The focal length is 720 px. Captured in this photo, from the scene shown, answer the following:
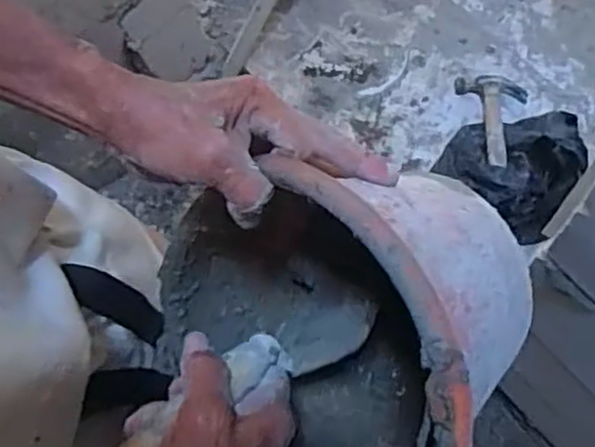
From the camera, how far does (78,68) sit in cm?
39.0

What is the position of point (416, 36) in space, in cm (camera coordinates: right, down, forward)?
(24.4, -38.2, 141.9)

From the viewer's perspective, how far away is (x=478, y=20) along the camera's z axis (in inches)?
55.96

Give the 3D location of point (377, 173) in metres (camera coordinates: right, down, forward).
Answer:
(0.049, -0.031, 0.427)

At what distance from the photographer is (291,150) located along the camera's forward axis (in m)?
0.392

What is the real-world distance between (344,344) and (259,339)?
0.190ft

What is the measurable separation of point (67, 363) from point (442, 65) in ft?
3.860

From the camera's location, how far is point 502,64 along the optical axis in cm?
139.5

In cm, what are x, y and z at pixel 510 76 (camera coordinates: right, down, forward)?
(42.6, -29.4, 138.5)

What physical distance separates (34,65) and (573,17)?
1274 millimetres

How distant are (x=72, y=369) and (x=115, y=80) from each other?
153mm

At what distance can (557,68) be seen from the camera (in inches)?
54.35

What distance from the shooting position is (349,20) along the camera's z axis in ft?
4.731

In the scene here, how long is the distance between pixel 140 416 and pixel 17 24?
225 millimetres

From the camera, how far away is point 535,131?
1.261 metres

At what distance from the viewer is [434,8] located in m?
1.442

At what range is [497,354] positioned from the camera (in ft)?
1.411

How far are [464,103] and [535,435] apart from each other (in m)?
0.604
